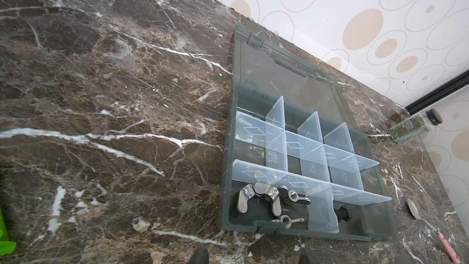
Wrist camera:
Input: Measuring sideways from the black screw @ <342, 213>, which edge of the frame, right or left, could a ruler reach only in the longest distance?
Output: Left
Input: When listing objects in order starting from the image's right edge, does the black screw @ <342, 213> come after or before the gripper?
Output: Before
